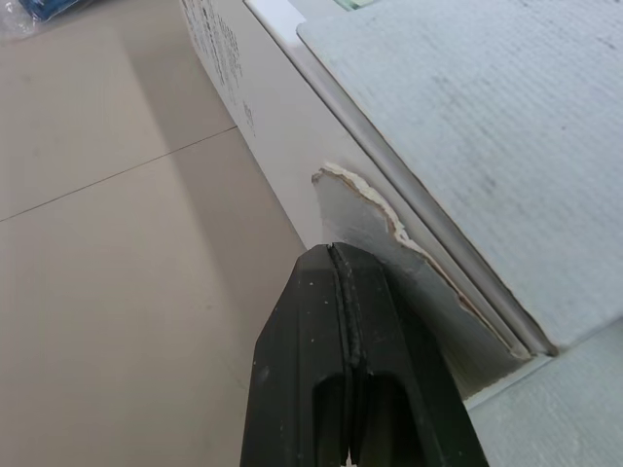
### Find the distance between the spot at (90, 243) and the camera.
A: 15.9 centimeters B: 10.8 centimeters C: 23.4 centimeters
A

### I need the actual distance from the spot at (90, 243) to the spot at (117, 214), not the on-screen one. Answer in centimeters.
1.7 centimeters

### What is the distance between the spot at (16, 259) and the spot at (462, 338), measured point to point?
A: 30.7 centimeters B: 17.4 centimeters
B

### The spot at (16, 259) vs the spot at (108, 27): is the first one farther from the camera?
A: Yes B: No
B

### I want to know how far the spot at (330, 185) is from the spot at (108, 27).
A: 55.6 centimeters B: 25.7 centimeters C: 120.7 centimeters
B

### Of the spot at (117, 214) and the spot at (462, 338), which has the smaller depth?
A: the spot at (117, 214) B: the spot at (462, 338)
B

### In terms of distance to the camera, which is greater: the spot at (238, 245) or the spot at (330, 185)?
A: the spot at (330, 185) B: the spot at (238, 245)
B

